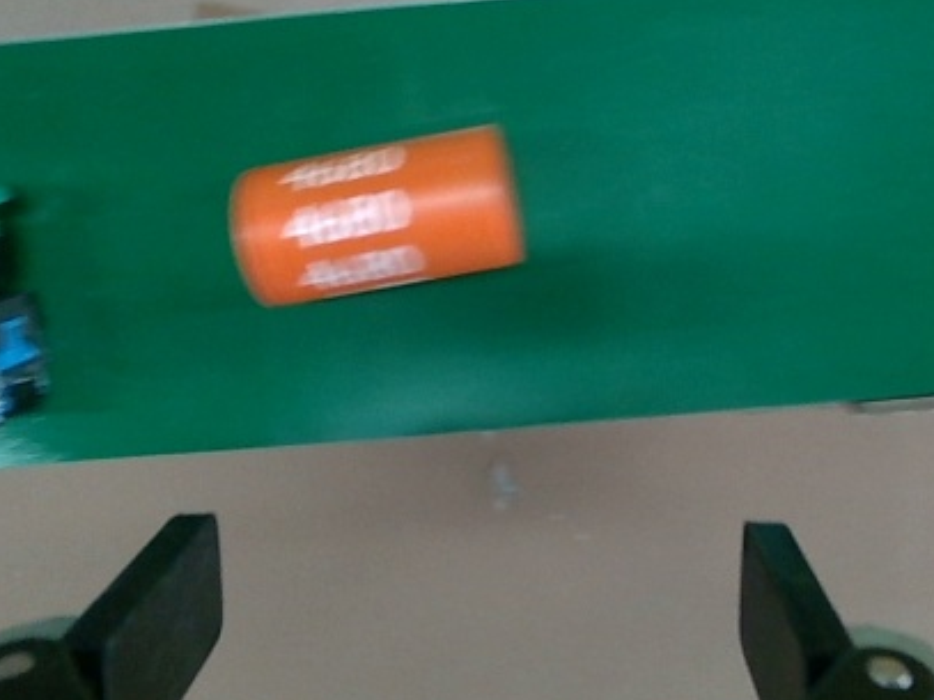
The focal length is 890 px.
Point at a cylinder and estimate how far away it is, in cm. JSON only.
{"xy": [411, 210], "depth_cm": 25.0}
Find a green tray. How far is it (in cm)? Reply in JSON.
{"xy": [795, 180], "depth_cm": 30.1}
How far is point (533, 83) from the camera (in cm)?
29.5
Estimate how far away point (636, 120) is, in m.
0.297
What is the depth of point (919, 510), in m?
0.392
